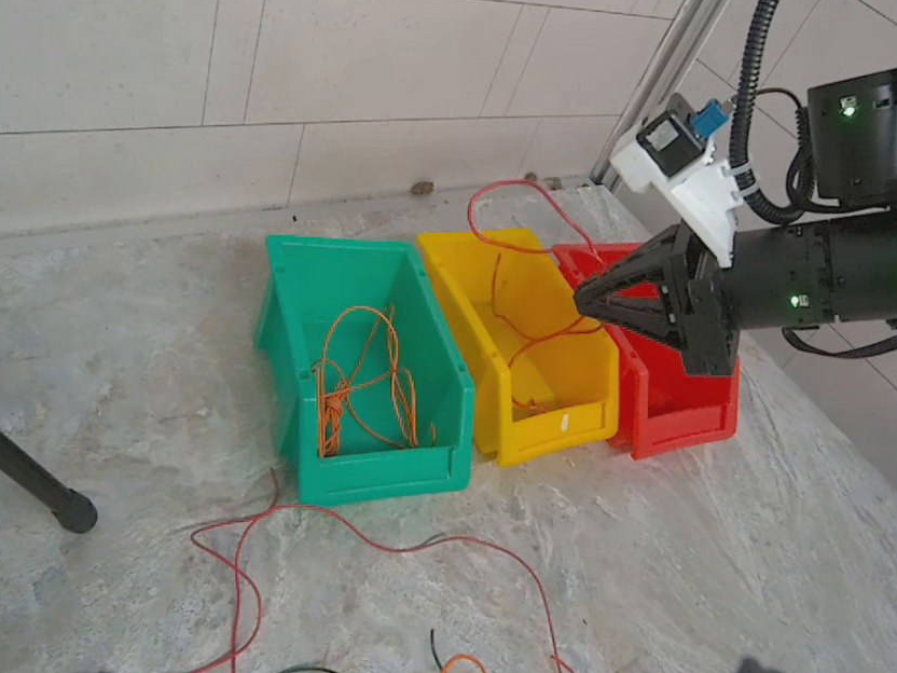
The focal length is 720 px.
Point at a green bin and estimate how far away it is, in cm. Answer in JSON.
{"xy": [325, 274], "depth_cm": 55.0}
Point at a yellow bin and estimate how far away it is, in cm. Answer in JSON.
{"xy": [540, 386], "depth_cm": 61.4}
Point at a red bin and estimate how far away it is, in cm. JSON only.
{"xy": [691, 404], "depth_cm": 64.1}
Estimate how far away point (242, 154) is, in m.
0.642
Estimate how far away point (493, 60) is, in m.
0.724
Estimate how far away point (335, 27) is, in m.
0.604
